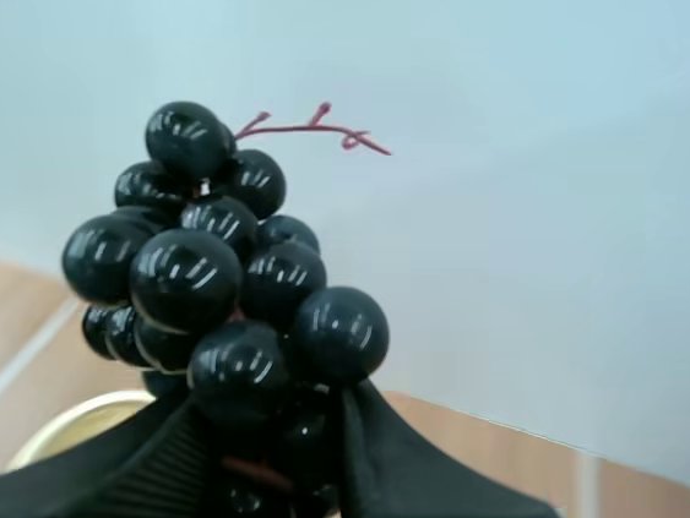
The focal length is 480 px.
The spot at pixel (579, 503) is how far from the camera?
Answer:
It's roughly 0.449 meters from the lens.
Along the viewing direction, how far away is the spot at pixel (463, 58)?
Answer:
Approximately 0.266 meters.
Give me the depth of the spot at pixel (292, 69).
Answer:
It's roughly 0.309 meters from the lens.
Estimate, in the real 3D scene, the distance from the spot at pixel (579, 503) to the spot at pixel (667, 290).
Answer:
approx 0.244 meters
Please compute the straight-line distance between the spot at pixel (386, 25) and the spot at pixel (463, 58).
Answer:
Around 0.047 meters.
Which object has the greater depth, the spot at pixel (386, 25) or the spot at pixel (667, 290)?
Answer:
The spot at pixel (667, 290), it's more distant.
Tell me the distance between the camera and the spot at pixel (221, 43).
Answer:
Maybe 0.314 meters.
